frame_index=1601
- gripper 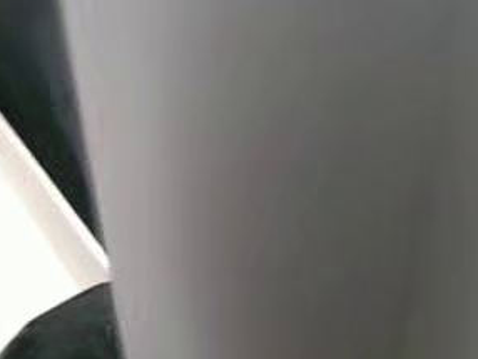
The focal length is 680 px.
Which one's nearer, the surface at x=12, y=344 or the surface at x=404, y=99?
The surface at x=404, y=99
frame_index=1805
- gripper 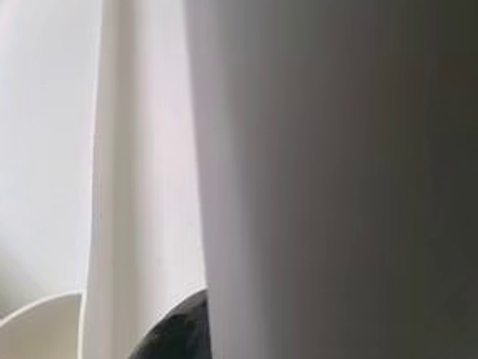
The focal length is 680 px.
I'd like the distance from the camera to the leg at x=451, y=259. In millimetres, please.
Approx. 52 mm
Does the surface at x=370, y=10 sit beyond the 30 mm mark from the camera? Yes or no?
Yes
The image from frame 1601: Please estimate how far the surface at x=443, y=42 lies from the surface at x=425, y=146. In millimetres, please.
Approx. 7 mm
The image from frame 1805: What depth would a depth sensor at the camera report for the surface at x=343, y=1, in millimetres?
Approx. 48 mm
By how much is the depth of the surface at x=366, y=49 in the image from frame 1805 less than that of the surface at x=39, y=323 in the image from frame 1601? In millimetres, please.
26 mm
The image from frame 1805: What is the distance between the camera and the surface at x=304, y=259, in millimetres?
Approx. 56 mm
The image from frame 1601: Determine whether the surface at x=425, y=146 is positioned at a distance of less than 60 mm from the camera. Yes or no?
Yes
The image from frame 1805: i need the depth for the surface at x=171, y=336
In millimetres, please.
Approx. 72 mm
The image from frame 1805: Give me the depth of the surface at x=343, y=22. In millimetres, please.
Approx. 48 mm
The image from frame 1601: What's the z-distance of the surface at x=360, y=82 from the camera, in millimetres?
Approx. 46 mm
